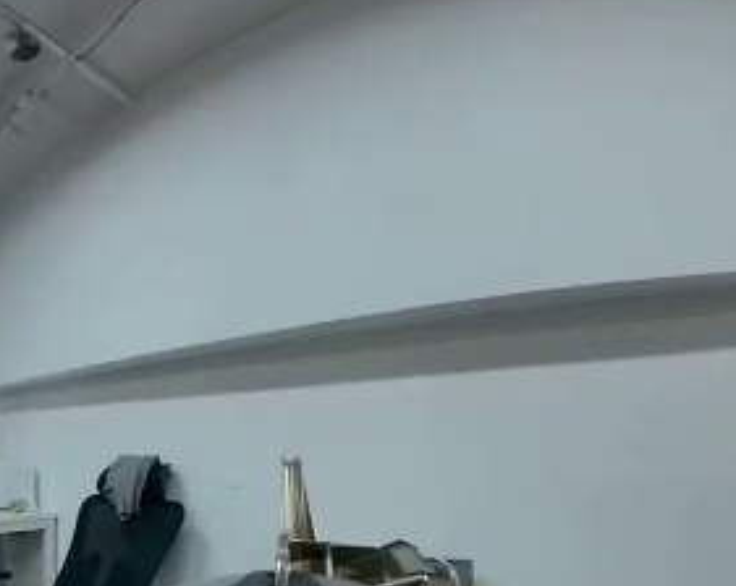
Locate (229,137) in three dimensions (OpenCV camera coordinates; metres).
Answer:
(-0.589, -0.718, 1.710)

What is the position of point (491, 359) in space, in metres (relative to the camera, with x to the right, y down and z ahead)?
(0.375, 0.190, 1.190)

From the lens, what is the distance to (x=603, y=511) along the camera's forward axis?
0.925 m

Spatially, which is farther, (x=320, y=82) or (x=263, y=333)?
(x=320, y=82)

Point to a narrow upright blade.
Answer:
[289,508]

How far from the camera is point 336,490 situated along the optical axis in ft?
3.764

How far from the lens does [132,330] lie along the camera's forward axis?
1.476 metres

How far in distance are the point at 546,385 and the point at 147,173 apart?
198.6 cm

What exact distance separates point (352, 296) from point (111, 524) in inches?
49.33

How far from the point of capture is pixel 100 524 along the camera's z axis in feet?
3.697

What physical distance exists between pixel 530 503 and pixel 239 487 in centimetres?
97.0

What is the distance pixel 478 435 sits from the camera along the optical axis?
43.68 inches

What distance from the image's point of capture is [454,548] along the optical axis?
38.68 inches

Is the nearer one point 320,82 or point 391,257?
point 391,257

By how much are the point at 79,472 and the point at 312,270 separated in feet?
5.216

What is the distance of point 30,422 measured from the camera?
179.3 centimetres

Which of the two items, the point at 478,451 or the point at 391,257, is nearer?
the point at 478,451

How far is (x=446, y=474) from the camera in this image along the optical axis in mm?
1082
